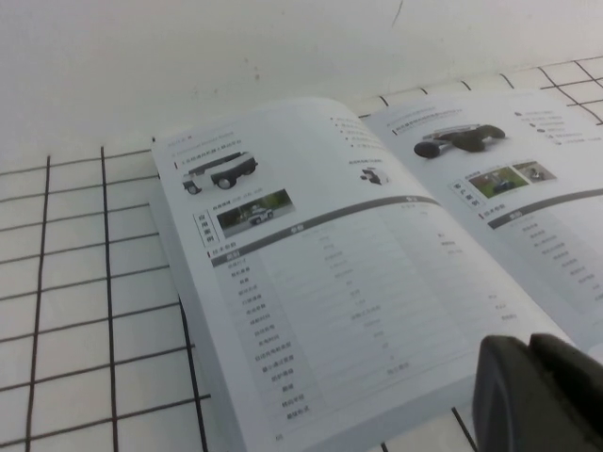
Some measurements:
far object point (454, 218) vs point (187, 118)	Point (187, 118)
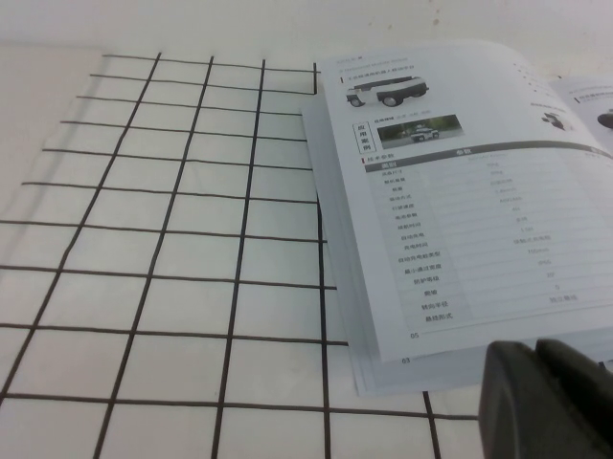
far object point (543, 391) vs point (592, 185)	Point (592, 185)
